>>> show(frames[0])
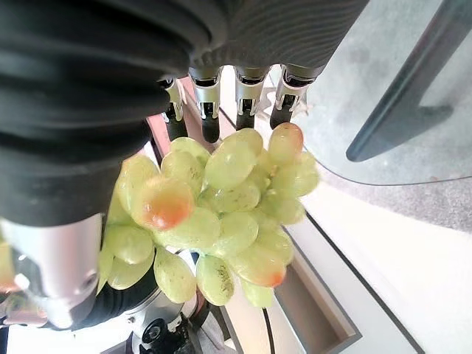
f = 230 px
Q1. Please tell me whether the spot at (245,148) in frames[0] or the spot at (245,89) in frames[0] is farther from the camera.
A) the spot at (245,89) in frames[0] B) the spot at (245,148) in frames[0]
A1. A

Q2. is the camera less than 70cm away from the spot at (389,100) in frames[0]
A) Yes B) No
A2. A

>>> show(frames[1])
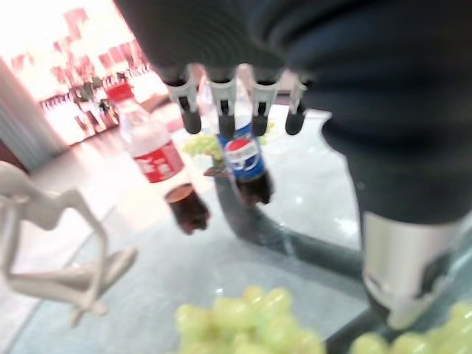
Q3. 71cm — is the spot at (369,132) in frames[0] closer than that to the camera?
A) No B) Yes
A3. B

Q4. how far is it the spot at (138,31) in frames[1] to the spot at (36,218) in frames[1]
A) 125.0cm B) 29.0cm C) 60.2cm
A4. B

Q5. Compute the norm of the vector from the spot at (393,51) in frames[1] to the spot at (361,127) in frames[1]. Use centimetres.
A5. 1.5cm

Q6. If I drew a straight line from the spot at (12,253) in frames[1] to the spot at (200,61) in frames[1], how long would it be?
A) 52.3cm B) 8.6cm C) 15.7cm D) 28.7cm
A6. D

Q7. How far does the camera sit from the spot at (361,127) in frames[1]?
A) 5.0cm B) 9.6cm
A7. A

